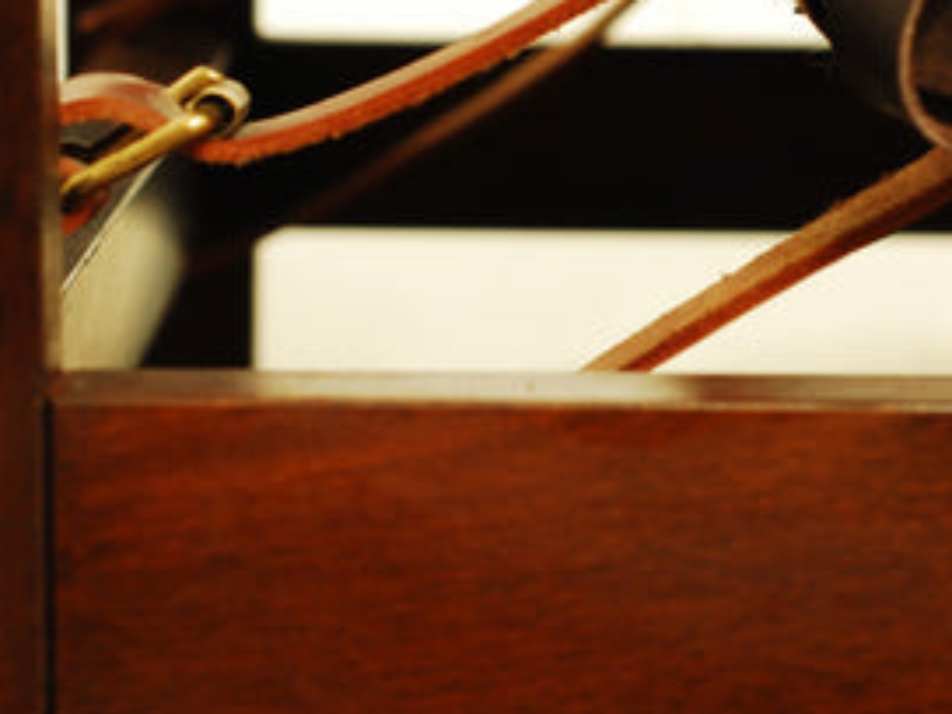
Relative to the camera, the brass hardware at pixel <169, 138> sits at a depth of 405 mm.
